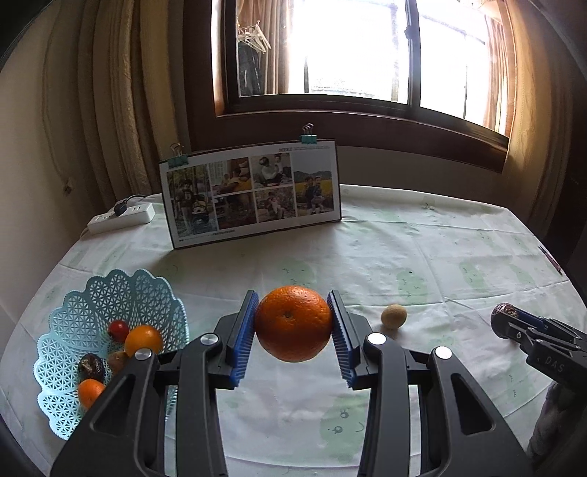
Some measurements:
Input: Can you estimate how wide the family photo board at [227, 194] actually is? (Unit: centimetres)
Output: Approx. 13.9 centimetres
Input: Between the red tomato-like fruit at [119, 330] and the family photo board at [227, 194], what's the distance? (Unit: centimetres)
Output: Approx. 24.5 centimetres
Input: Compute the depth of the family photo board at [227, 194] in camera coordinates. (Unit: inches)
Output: Approx. 13.1 inches
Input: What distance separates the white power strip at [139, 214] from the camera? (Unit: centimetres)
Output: Approx. 39.6 centimetres
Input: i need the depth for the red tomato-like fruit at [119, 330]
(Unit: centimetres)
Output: Approx. 18.1 centimetres
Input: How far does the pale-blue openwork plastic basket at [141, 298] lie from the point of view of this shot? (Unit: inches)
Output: Approx. 8.4 inches
